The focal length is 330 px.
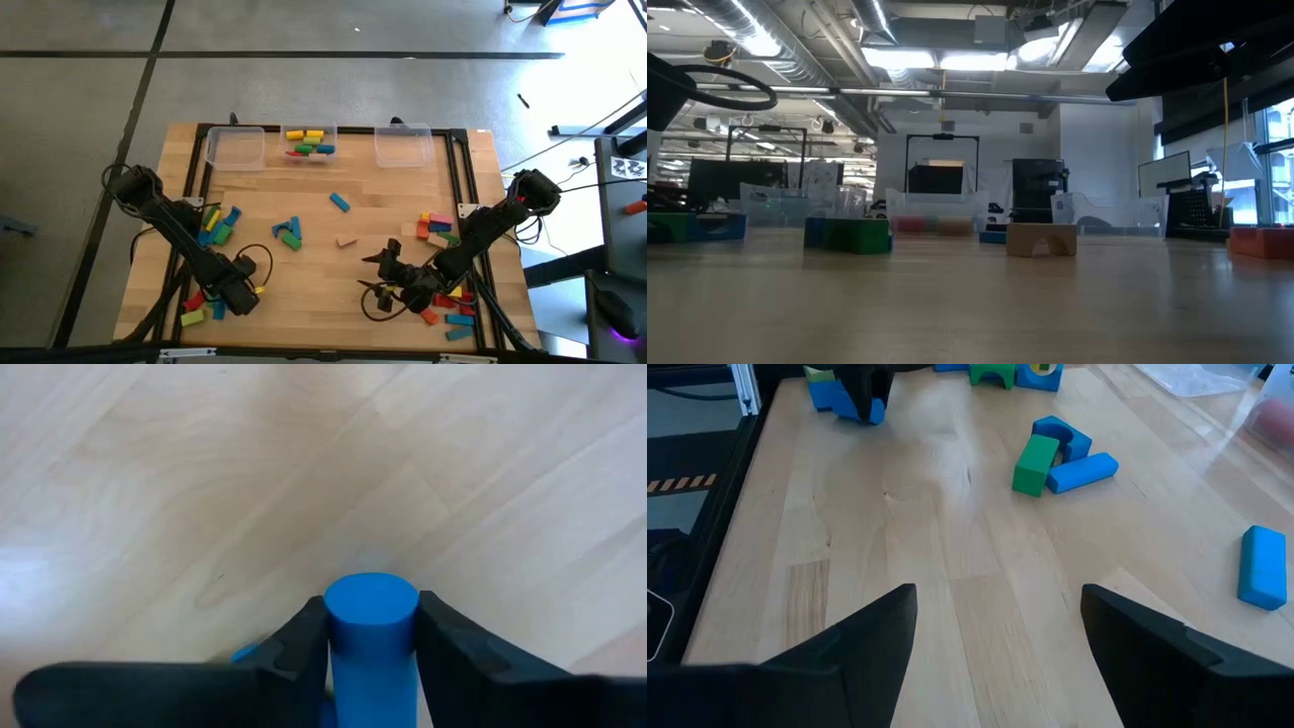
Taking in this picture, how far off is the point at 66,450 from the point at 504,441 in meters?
0.13

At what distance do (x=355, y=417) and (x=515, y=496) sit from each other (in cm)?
6.3

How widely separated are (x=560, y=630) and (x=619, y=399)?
0.09 m

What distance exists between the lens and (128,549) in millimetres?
109

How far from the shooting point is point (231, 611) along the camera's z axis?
0.403 feet

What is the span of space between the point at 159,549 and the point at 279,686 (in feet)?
0.29

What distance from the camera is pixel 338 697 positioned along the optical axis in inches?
4.16

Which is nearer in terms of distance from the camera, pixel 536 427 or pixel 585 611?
pixel 536 427

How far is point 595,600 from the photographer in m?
0.14

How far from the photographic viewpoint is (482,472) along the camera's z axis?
0.358ft

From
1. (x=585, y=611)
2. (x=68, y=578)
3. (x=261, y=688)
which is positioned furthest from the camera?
(x=585, y=611)

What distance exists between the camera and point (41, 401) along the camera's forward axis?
90 mm

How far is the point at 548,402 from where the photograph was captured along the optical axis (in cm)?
10.1

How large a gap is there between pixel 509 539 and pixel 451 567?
2.4 centimetres

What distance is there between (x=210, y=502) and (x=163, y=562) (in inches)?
1.10

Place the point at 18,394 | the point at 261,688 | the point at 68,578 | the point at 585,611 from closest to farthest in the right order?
the point at 261,688, the point at 18,394, the point at 68,578, the point at 585,611

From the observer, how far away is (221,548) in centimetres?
11.2

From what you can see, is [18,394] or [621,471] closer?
[18,394]

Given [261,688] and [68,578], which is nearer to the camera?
[261,688]

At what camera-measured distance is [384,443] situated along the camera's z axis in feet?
0.34

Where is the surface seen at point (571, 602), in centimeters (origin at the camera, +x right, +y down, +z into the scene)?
(10.3, 2.3, 13.6)

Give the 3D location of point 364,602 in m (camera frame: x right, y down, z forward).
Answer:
(0.011, 0.016, 0.095)

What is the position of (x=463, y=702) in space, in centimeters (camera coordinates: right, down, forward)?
(2.8, 3.1, 6.5)
